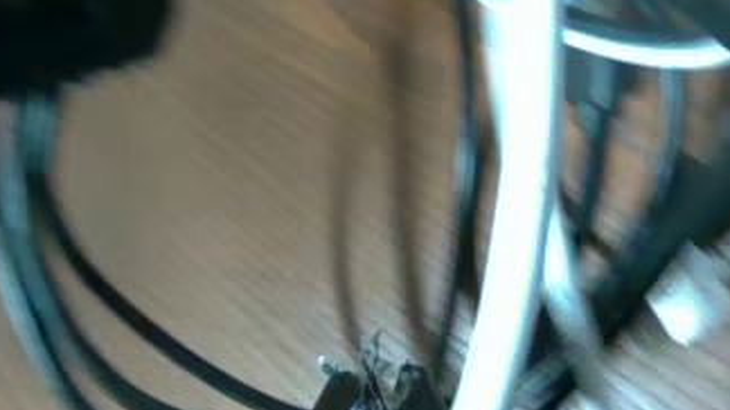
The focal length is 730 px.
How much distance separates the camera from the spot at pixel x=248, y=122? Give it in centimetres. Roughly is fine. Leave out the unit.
22
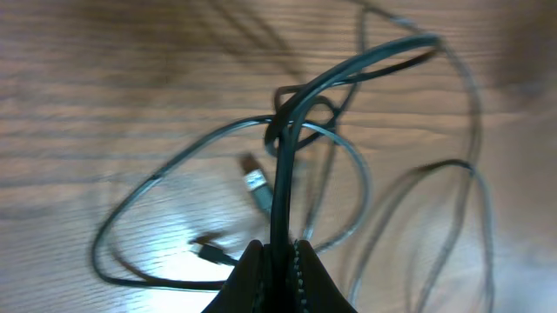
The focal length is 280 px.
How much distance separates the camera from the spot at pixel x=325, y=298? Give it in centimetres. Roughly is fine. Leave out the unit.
6
